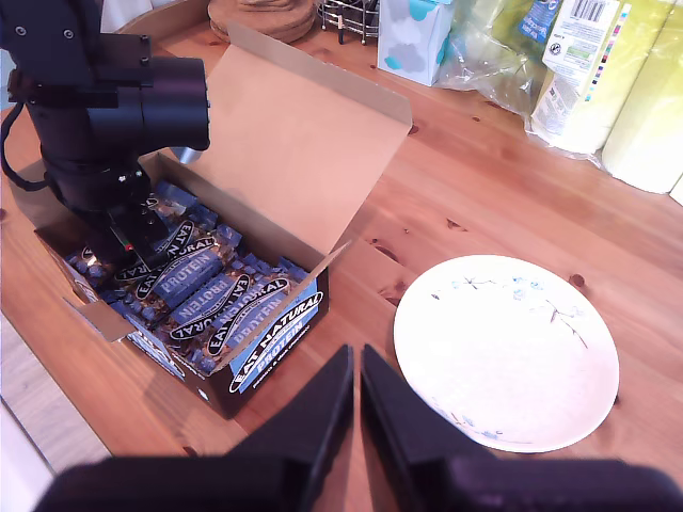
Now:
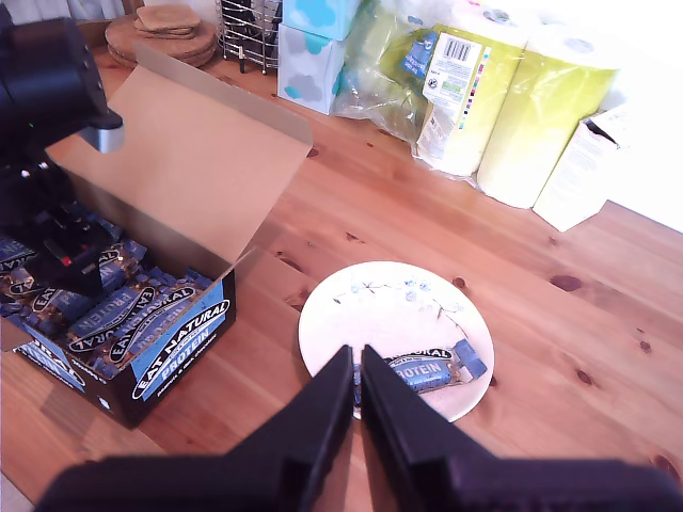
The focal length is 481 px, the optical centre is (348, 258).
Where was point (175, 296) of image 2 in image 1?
[270, 287]
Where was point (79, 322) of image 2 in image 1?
[179, 309]
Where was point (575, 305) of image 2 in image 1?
out of view
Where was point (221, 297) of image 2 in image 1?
[314, 290]
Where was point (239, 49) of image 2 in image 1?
[338, 19]
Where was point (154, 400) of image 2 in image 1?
[249, 392]
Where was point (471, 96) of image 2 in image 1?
[602, 63]
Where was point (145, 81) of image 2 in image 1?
[239, 61]
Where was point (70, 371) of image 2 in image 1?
[171, 362]
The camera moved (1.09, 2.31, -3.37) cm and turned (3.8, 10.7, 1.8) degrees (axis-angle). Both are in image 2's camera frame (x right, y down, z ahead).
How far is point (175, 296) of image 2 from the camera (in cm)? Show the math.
Match in image 1: (270, 287)
Lens distortion: small
Corrected for the turn = (270, 287) rotated by (-3.8, -10.7, -1.8) degrees = (174, 326)
Parallax in y = 326 − 296 = 30 px
Pixels from centre = 326 − 258 = 68 px
Depth = (focal length × move down − pixels from centre × move ahead) / parallax = (481 × 2.31 − 68 × (-3.37)) / 30 = (1111.11 − (-229.16)) / 30 = 1340.27 / 30 = 44.7 cm
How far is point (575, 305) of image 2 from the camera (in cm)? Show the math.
Match in image 1: out of view, so can't triangulate
Estimated depth ≈ 58.5 cm
